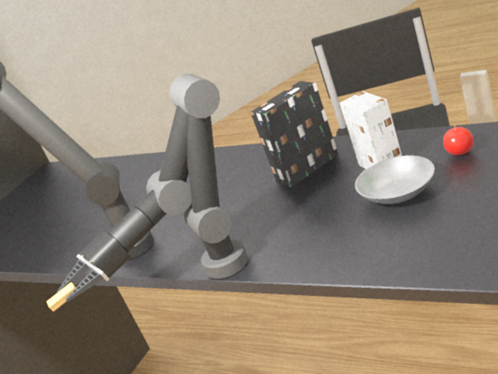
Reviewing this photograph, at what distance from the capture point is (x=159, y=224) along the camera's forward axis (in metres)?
1.692

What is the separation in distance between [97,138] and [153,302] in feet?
4.976

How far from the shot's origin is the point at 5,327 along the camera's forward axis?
7.246ft

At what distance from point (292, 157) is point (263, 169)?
0.167 m

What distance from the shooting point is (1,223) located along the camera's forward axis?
2046 millimetres

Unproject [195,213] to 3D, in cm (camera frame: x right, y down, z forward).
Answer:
(-10.4, 5.2, 135.5)

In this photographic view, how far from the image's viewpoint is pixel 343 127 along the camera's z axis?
2.824 meters

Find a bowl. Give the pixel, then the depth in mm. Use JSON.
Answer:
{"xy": [395, 179], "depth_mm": 1488}

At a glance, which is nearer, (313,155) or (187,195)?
(187,195)

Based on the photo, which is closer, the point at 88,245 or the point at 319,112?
the point at 88,245

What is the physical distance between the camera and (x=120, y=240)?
1.313 meters

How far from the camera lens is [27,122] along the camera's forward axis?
1.439m

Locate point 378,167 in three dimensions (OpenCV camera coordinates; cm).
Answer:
(28.1, -4.1, 150.3)

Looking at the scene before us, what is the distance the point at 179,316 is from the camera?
2.899m

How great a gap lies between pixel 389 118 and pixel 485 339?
1074 mm

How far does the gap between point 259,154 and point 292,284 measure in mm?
608

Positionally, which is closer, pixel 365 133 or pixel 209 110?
pixel 209 110

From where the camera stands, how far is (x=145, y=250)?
159.1cm
